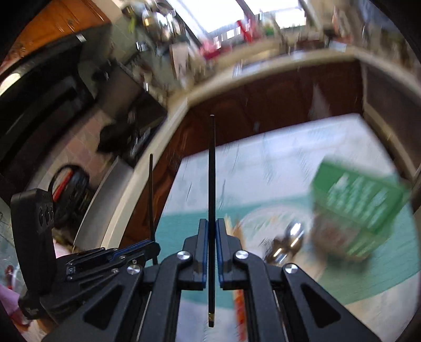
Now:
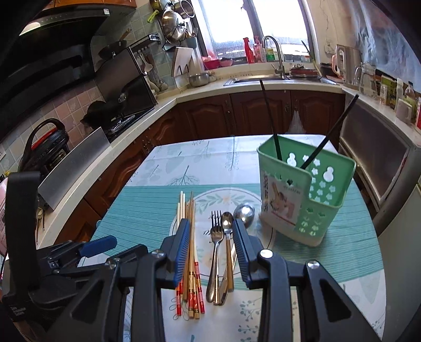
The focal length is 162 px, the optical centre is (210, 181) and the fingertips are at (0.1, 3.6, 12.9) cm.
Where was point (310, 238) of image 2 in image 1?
[358, 256]
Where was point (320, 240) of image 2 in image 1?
[368, 254]
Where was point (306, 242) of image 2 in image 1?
[355, 258]
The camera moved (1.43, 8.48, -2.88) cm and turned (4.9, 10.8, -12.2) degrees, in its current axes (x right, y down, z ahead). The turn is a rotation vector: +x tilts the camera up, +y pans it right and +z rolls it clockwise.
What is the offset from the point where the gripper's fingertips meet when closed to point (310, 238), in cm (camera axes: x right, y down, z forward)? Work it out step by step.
In image 1: (358, 256)
Lens distortion: too large to triangulate
Depth ~ 20.7 cm
Right of the camera ~ 15.5 cm
Down from the camera ~ 8.8 cm
From the fingertips = (right, down, depth) - fingertips = (15.5, 8.8, 20.7) - (0.1, 3.6, 12.9) = (15.4, 5.2, 7.8) cm
Between the fingers? no
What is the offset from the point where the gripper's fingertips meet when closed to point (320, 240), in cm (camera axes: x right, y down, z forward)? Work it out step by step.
In image 1: (368, 254)
Lens distortion: too large to triangulate
Depth ~ 20.4 cm
Right of the camera ~ 17.8 cm
Down from the camera ~ 9.5 cm
From the fingertips = (right, down, depth) - fingertips = (17.8, 9.5, 20.4) - (0.1, 3.6, 12.9) = (17.7, 5.9, 7.5) cm
Between the fingers? no
